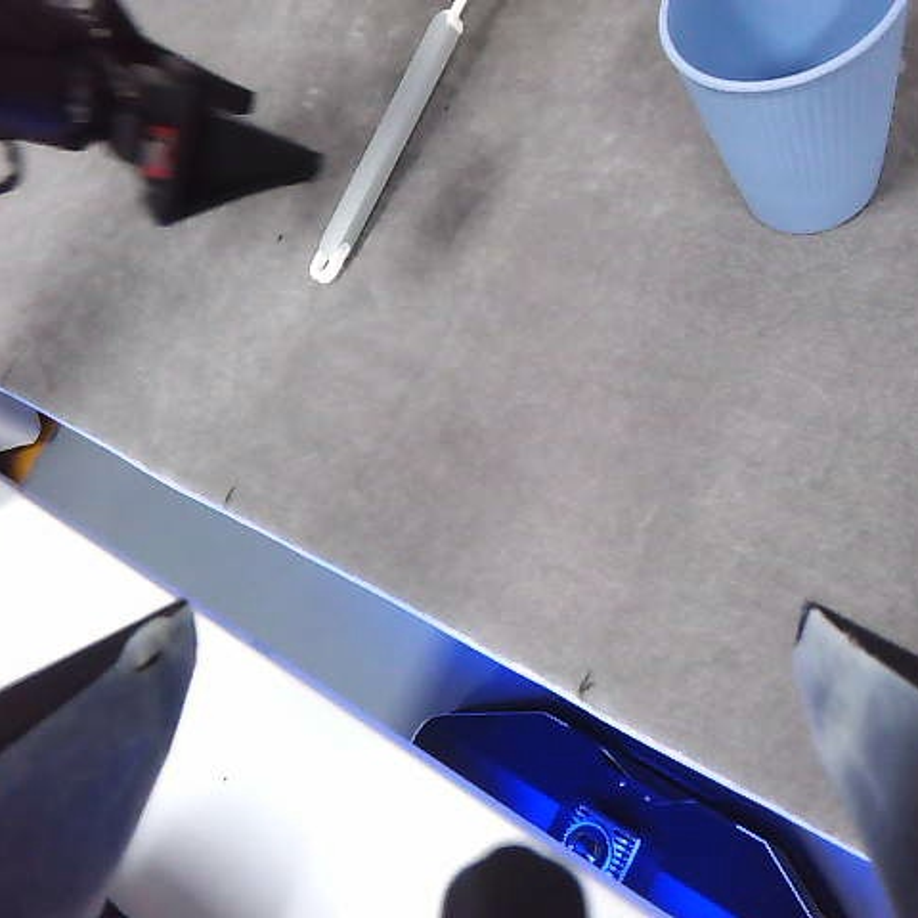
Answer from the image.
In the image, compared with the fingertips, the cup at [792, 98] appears higher.
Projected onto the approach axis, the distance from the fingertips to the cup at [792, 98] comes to 187 mm.
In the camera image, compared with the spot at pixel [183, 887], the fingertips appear higher.
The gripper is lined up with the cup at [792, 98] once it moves 95 mm right and 79 mm up.
